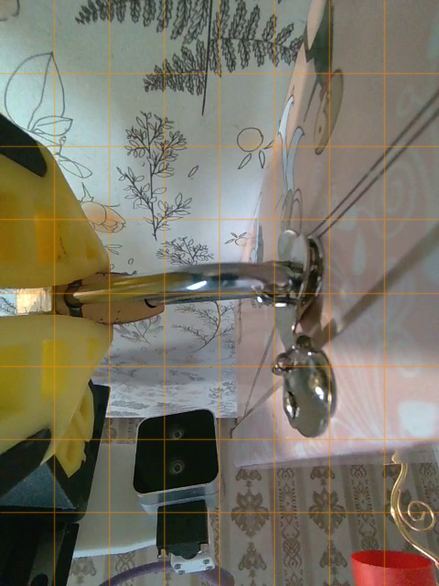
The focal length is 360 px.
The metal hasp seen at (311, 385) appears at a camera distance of 6.6 cm.
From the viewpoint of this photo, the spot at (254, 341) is 12.0 cm away.
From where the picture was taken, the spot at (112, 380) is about 37.9 cm away.
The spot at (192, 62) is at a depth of 8.5 cm.
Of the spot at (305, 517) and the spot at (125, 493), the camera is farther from the spot at (305, 517).
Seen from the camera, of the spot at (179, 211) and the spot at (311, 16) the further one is the spot at (179, 211).
